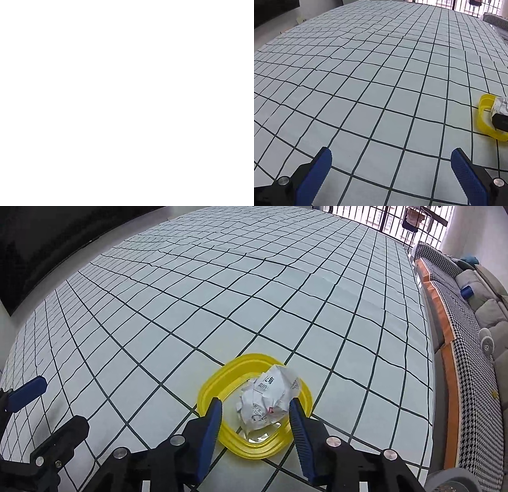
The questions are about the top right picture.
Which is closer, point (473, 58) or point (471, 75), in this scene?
point (471, 75)

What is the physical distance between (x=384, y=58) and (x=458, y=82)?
141 millimetres

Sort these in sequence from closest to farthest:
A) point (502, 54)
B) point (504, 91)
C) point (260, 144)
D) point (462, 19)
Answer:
1. point (260, 144)
2. point (504, 91)
3. point (502, 54)
4. point (462, 19)

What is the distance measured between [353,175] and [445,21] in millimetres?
601

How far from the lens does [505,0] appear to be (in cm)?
203.4

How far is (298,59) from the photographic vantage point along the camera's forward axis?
30.4 centimetres

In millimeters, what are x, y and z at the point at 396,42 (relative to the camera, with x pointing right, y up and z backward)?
(34, 140, -343)

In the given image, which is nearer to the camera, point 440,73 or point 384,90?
point 384,90

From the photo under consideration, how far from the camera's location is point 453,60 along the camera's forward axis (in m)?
0.291

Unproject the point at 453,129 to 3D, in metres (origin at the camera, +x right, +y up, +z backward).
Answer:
(0.086, -0.032, -0.173)

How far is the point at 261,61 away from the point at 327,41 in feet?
0.645

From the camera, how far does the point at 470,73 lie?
0.851 ft

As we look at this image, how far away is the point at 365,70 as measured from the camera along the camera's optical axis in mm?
259

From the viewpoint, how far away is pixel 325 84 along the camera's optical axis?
9.35 inches

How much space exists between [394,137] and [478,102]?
14.2 centimetres

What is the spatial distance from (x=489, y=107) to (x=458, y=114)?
58 millimetres

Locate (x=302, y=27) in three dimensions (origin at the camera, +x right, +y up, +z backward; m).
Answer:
(-0.307, 0.290, -0.499)

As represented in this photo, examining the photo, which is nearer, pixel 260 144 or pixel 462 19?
pixel 260 144

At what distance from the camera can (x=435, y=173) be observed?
0.136m

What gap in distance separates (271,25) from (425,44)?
136.9 centimetres

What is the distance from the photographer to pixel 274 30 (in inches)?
41.63

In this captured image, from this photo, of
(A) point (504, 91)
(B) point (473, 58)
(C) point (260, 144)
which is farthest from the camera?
(B) point (473, 58)

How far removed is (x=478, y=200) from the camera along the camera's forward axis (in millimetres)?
59
